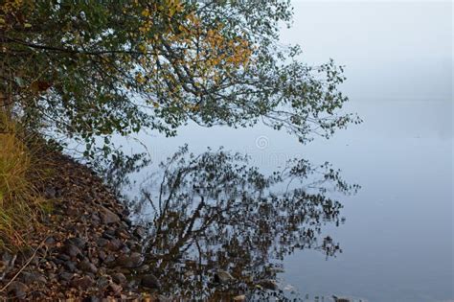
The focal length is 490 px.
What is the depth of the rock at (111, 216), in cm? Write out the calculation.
Edge pixels: (100, 209), (119, 221)
Real size ≈ 34.1 cm
Size in the image = sqrt((119 - 100)^2 + (221 - 209)^2) = 22 px
Depth = focal length * real size / size in the image = 490 * 34.1 / 22 = 759.5 cm
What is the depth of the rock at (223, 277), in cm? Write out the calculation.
Edge pixels: (213, 277), (233, 277)
Real size ≈ 25.8 cm
Size in the image = 233 - 213 = 20 px
Depth = focal length * real size / size in the image = 490 * 25.8 / 20 = 632.1 cm
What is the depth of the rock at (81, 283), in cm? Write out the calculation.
Edge pixels: (70, 282), (93, 282)
Real size ≈ 22.7 cm
Size in the image = 93 - 70 = 23 px
Depth = focal length * real size / size in the image = 490 * 22.7 / 23 = 483.6 cm
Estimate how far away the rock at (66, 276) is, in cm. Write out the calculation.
Edge pixels: (59, 275), (73, 277)
Real size ≈ 14.3 cm
Size in the image = sqrt((73 - 59)^2 + (277 - 275)^2) = 14 px
Depth = focal length * real size / size in the image = 490 * 14.3 / 14 = 500.5 cm
